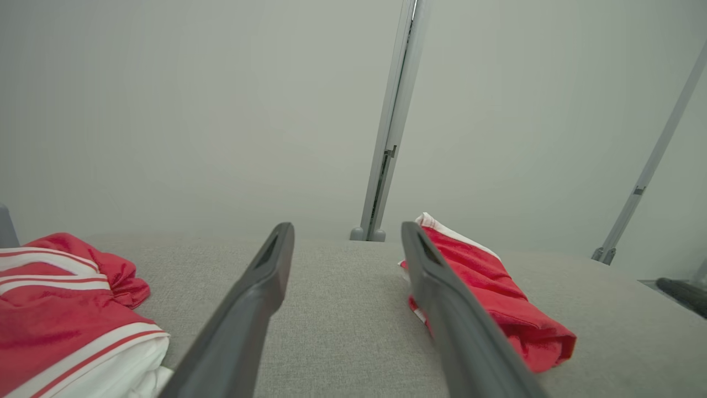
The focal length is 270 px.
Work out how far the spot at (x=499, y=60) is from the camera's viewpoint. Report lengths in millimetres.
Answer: approximately 717 mm
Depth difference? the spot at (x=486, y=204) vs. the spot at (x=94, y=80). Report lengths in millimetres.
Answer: approximately 317 mm
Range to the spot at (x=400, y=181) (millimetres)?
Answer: approximately 792 mm
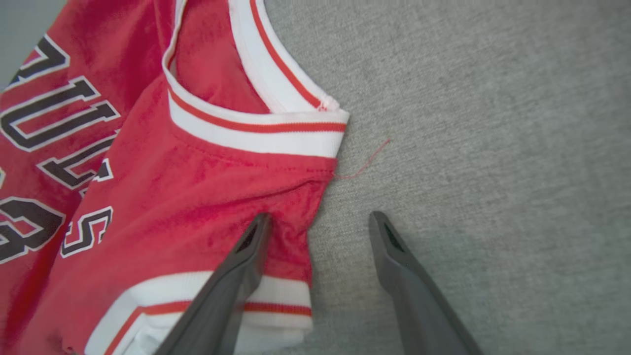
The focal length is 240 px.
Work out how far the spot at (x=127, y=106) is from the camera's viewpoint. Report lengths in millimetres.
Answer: approximately 149 mm
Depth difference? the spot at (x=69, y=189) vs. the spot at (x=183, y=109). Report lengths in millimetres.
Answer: approximately 36 mm
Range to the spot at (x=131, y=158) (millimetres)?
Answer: approximately 142 mm
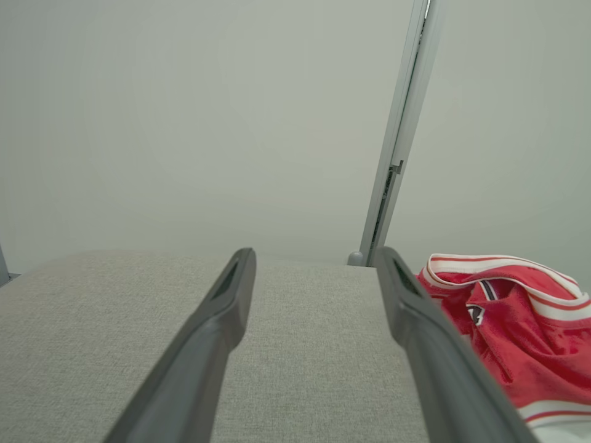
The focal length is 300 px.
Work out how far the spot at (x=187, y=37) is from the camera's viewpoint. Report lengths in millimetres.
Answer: approximately 614 mm
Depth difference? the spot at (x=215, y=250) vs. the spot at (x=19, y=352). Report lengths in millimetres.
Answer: approximately 527 mm
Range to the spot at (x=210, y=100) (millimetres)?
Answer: approximately 663 mm
